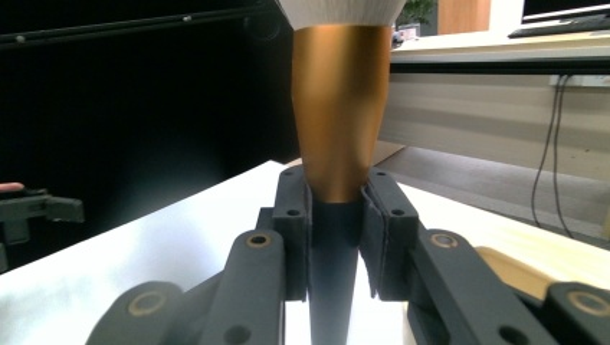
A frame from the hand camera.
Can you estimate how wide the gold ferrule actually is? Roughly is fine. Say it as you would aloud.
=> Twenty-three millimetres.
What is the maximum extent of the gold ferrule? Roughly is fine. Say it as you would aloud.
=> Forty-five millimetres.
